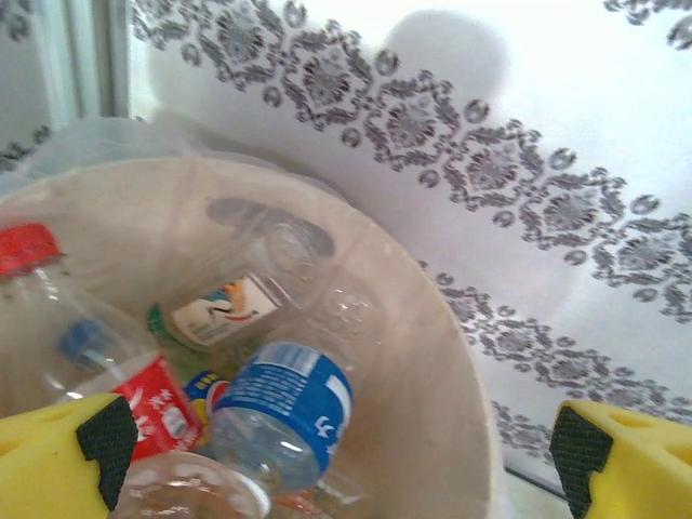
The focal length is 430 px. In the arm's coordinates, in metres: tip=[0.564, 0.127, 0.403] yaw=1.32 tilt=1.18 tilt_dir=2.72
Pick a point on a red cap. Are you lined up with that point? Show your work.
Red cap: at (27, 243)
Where the gripper would land if lowered vertically: (234, 510)
Gap right in the picture: about -0.118 m
Gap up in the picture: about 0.098 m
Picture right, in the arm's axes = (cos(yaw), sin(yaw)) = (cos(1.32), sin(1.32)) = (0.248, 0.969)
Picture up, in the arm's axes = (-sin(yaw), cos(yaw)) = (-0.969, 0.248)
Move = gap right * picture right + gap up * picture up = -0.118 * (0.248, 0.969) + 0.098 * (-0.969, 0.248) = (-0.124, -0.090) m
Target = tip + move = (0.564, 0.127) + (-0.124, -0.090) = (0.440, 0.037) m
Length of the move = sqrt((-0.124)^2 + (-0.090)^2) = 0.153 m
Lined up (within 0.02 m)? 0.153 >= 0.02, so no
